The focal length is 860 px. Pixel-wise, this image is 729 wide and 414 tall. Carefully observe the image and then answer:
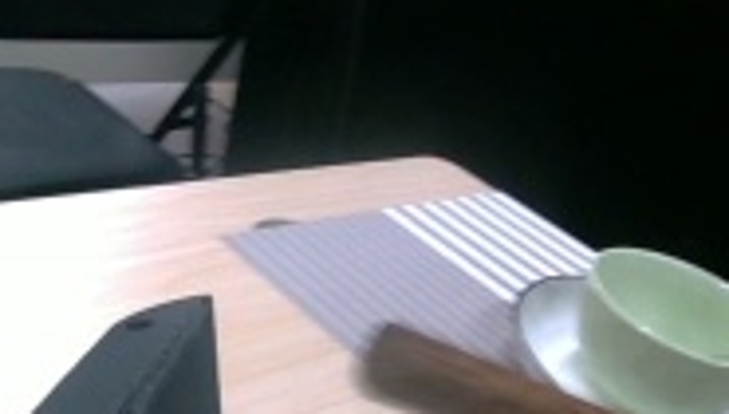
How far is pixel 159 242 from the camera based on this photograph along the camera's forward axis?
0.529m

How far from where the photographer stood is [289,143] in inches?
69.76

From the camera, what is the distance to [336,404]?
43.6cm

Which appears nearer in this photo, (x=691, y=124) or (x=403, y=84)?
(x=691, y=124)

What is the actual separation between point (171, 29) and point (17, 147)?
239 mm

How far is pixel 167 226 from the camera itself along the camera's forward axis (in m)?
0.551

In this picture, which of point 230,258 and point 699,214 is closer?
point 230,258

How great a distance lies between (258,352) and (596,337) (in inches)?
7.48

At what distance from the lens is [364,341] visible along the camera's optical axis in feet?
1.624

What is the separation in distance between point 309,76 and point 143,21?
0.698 m

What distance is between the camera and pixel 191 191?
604 mm

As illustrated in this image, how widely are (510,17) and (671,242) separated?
0.475 metres

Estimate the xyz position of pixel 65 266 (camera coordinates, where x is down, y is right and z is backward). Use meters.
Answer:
(0.034, -0.166, -0.481)

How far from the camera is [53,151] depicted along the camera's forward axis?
1.096 meters

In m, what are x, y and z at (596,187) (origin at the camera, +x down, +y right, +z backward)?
(-0.031, 0.388, -1.420)

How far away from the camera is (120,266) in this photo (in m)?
0.497

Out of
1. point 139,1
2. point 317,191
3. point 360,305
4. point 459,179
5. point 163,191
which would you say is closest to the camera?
point 360,305
